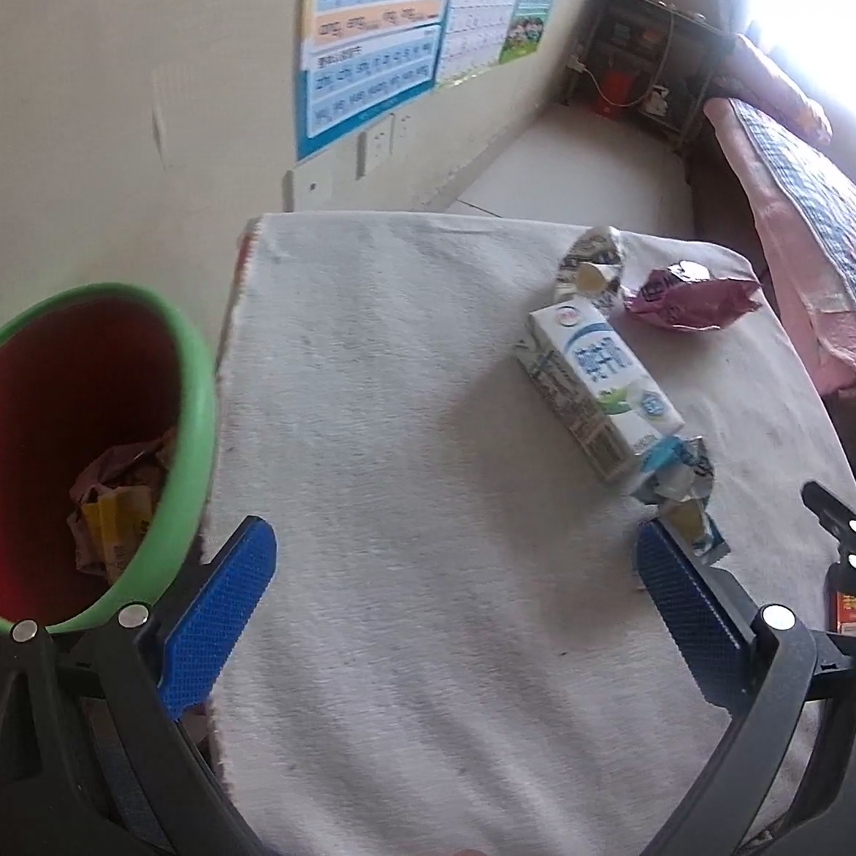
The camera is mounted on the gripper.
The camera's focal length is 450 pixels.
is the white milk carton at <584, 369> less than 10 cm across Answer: Yes
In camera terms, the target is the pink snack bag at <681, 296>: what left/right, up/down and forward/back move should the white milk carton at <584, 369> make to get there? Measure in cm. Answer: Right by 10.2 cm, up by 6.3 cm, forward by 6.2 cm
